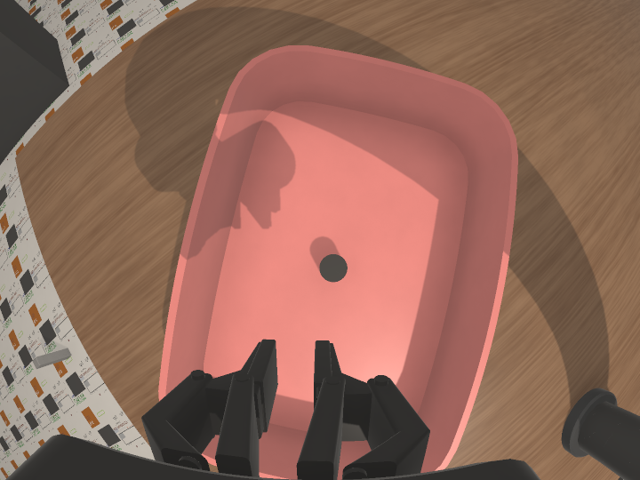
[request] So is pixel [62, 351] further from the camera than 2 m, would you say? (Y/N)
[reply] N.
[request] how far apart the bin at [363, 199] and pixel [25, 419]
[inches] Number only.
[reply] 88.0
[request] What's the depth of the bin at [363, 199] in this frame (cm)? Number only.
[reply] 27.4
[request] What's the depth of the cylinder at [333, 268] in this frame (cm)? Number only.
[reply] 24.4
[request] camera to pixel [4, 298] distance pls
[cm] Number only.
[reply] 115.1
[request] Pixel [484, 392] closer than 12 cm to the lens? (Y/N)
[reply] N.
